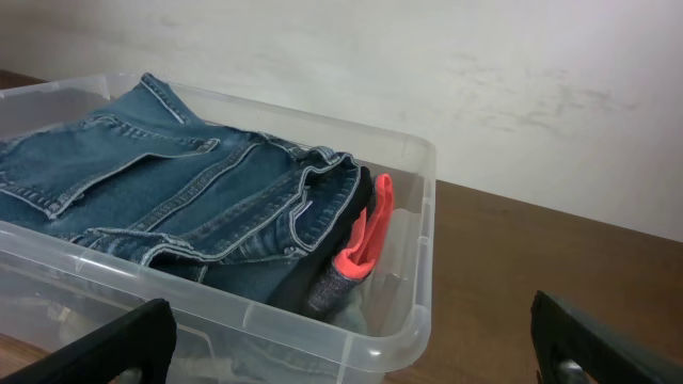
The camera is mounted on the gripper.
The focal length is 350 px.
how far is the dark garment at (x=288, y=298) in front of gripper along the direction its pointing
Give it in cm. No need to be exact. Tell me briefly.
Answer: 10 cm more.
What is the projected distance from the fingertips to the denim at (x=205, y=201) along the approach direction, in cm? No need to be exact. Tell me briefly.
Answer: 16 cm.
Which side would I find the dark garment at (x=288, y=298) on relative to my fingers, left or right? Tell me briefly.
Answer: Hmm, left.
Please say if the denim at (x=205, y=201) is on the left or right of the tool. Answer in a sentence.
Answer: That's left.
